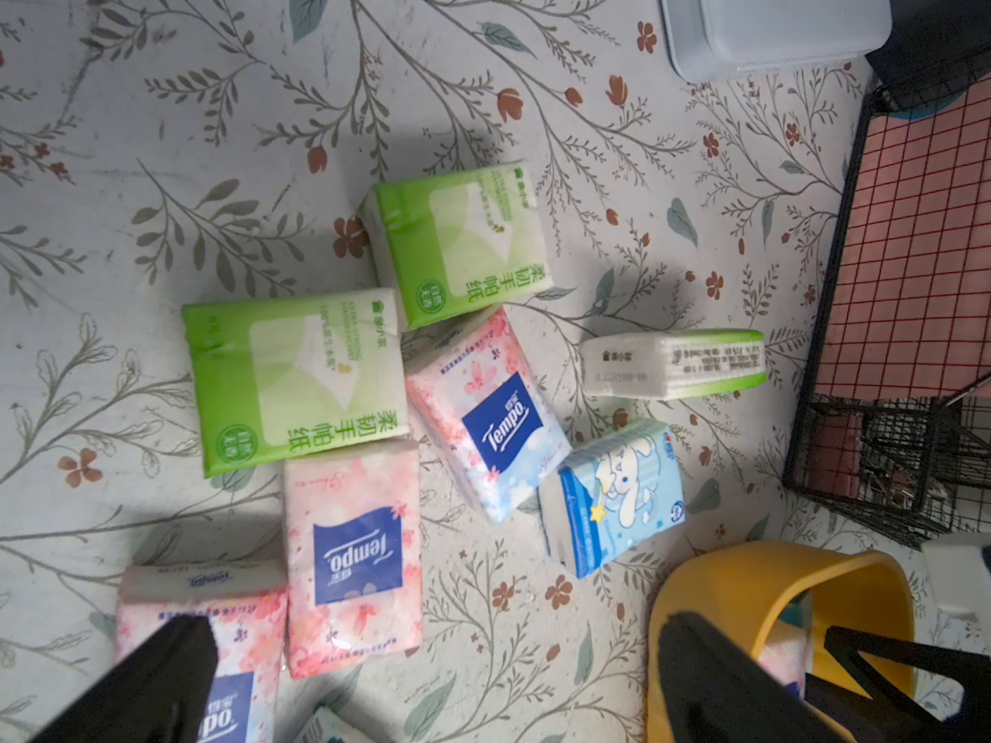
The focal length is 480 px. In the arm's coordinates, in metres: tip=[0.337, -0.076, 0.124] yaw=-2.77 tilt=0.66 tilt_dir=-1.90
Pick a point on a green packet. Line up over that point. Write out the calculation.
Green packet: at (299, 378)
Spot straight below the gripper: (326, 527)
Offset right in the picture ≈ -0.010 m
Offset up in the picture ≈ 0.049 m
Picture right, in the arm's axes = (cos(yaw), sin(yaw)) = (cos(-2.77), sin(-2.77)) = (-0.932, -0.363)
Picture up, in the arm's axes = (-sin(yaw), cos(yaw)) = (0.363, -0.932)
Move = offset right × picture right + offset up × picture up = -0.010 × (-0.932, -0.363) + 0.049 × (0.363, -0.932) = (0.027, -0.042) m
Target = tip + move = (0.337, -0.076) + (0.027, -0.042) = (0.364, -0.118) m
Length of the move = √(0.027² + (-0.042)²) = 0.050 m
Already lined up (within 0.02 m)? 0.050 ≥ 0.02, so no
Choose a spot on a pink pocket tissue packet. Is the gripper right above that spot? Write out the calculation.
Pink pocket tissue packet: at (497, 434)
Spot straight below the gripper: (326, 527)
Offset right in the picture ≈ 0.072 m
Offset up in the picture ≈ 0.027 m
Picture right, in the arm's axes = (cos(yaw), sin(yaw)) = (cos(-2.77), sin(-2.77)) = (-0.932, -0.363)
Picture up, in the arm's axes = (-sin(yaw), cos(yaw)) = (0.363, -0.932)
Move = offset right × picture right + offset up × picture up = 0.072 × (-0.932, -0.363) + 0.027 × (0.363, -0.932) = (-0.057, -0.051) m
Target = tip + move = (0.337, -0.076) + (-0.057, -0.051) = (0.280, -0.127) m
Length of the move = √((-0.057)² + (-0.051)²) = 0.076 m
Lined up (within 0.02 m)? 0.076 ≥ 0.02, so no
